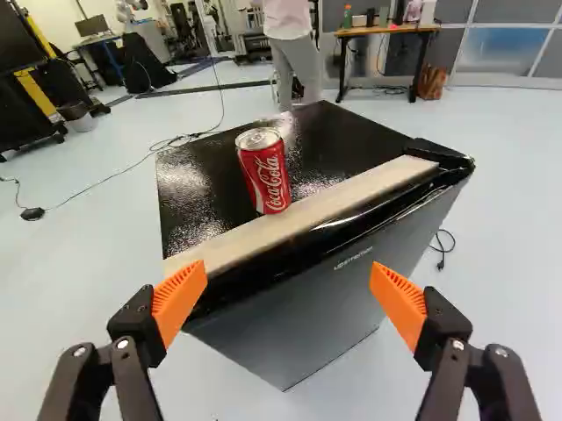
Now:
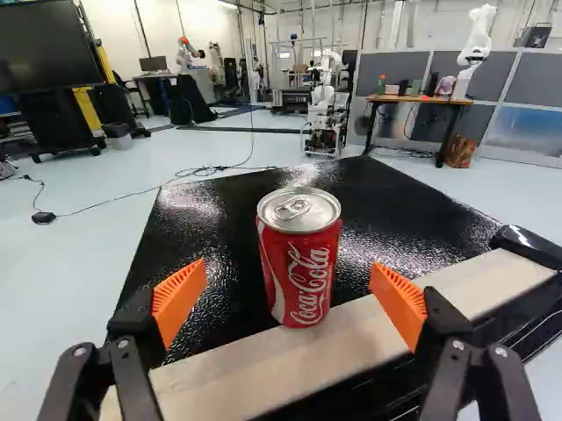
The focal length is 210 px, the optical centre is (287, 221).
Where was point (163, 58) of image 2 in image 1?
[101, 17]
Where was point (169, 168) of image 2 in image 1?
[142, 143]
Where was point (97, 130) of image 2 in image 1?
[54, 114]
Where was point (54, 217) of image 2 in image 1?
[43, 211]
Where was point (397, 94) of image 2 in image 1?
[365, 25]
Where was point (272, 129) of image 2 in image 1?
[240, 83]
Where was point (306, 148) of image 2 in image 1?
[279, 100]
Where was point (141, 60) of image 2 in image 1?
[78, 24]
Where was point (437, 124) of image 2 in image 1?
[408, 54]
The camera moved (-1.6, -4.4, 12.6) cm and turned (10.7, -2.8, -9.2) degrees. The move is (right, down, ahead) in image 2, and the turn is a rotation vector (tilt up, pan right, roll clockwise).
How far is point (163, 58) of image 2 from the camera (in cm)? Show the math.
In image 1: (101, 17)
Lens distortion: too large to triangulate
Depth by eye: about 486.6 cm
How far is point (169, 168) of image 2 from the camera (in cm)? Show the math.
In image 1: (142, 143)
Lens distortion: small
Without the rotation = (142, 143) rotated by (-10.7, 2.8, 9.2) degrees = (174, 168)
Disparity in x = 174 - 169 = 5 px, too small to triangulate
Depth by eye: about 259.7 cm
